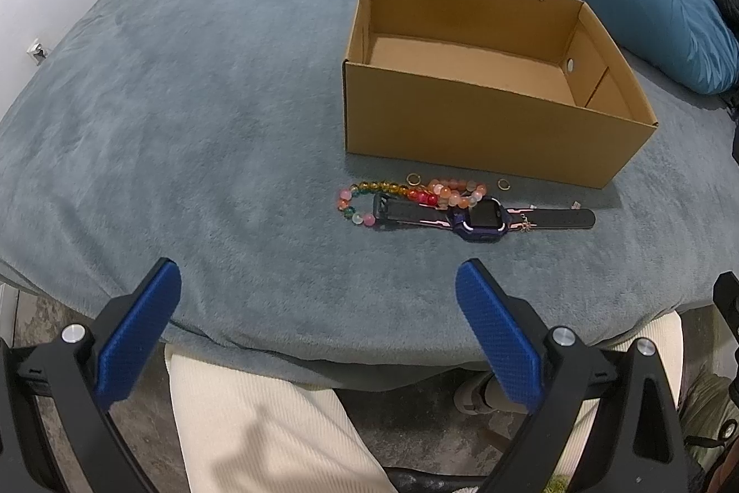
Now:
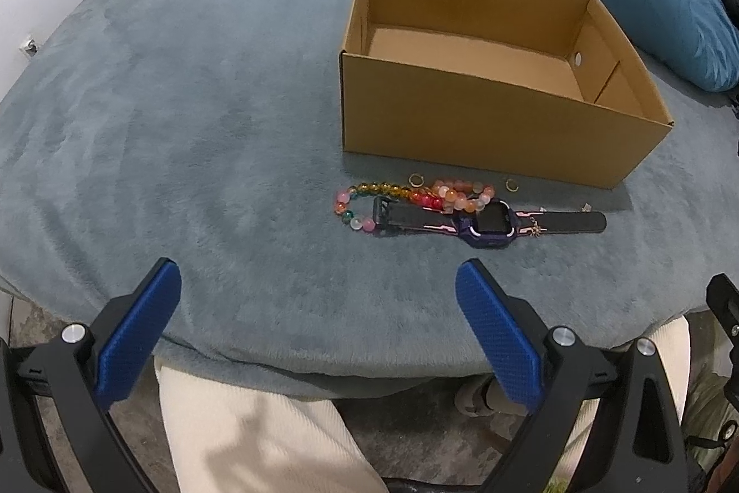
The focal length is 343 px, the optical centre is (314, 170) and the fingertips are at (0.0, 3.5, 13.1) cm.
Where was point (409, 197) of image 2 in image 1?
[407, 194]
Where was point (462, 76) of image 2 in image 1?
[457, 83]
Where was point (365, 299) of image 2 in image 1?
[366, 288]
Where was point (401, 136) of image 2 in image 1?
[399, 138]
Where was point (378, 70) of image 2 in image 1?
[378, 78]
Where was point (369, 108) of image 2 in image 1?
[369, 112]
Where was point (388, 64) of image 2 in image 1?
[387, 72]
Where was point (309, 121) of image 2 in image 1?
[314, 124]
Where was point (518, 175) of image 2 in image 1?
[510, 175]
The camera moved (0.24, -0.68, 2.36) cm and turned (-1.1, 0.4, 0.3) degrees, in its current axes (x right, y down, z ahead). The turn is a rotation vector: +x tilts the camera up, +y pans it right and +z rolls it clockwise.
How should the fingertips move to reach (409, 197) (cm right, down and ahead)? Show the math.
In image 1: (407, 194)
Lens distortion: small
With the camera's turn undone = (407, 194) rotated by (1.1, -0.4, -0.3) degrees = (404, 187)
Disparity in y = 187 - 197 = -10 px
Pixels from centre = 187 - 170 = 17 px
Depth = (focal length * move down - pixels from centre * move ahead) / disparity = (343 * (-0.68) - 17 * 2.36) / (-10) = (-233.24 - 40.12) / (-10) = -273.36 / (-10) = 27.3 cm
Right of the camera ≈ 7.9 cm
Down from the camera ≈ 2.2 cm
Offset = (right, down, depth) - fingertips = (7.9, 2.2, 27.3) - (0.0, 3.5, 13.1) = (7.9, -1.3, 14.2) cm
Would the fingertips close on that exact spot? no
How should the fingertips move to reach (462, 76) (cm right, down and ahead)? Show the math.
In image 1: (457, 83)
Lens distortion: too large to triangulate
Depth by eye ≈ 21.4 cm
Right of the camera ≈ 10.2 cm
Down from the camera ≈ -6.5 cm
Offset = (right, down, depth) - fingertips = (10.2, -6.5, 21.4) - (0.0, 3.5, 13.1) = (10.2, -10.0, 8.3) cm
Would the fingertips close on that exact spot? no
